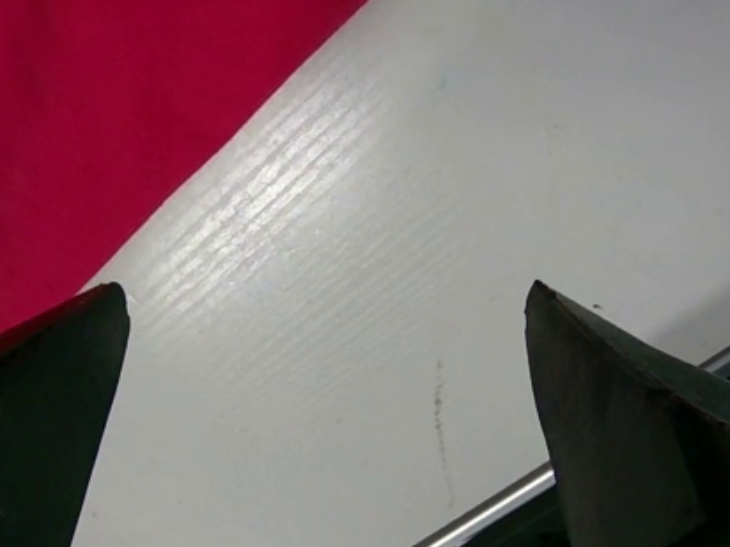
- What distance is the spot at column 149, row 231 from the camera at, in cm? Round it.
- 25 centimetres or so.
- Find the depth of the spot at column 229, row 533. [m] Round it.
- 0.36 metres from the camera.
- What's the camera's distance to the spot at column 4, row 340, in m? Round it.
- 0.11 metres or so.
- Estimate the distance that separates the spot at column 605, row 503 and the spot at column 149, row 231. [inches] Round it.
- I'd say 7 inches.
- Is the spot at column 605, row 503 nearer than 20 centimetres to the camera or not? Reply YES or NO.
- YES
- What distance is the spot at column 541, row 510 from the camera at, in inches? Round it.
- It's 14 inches away.
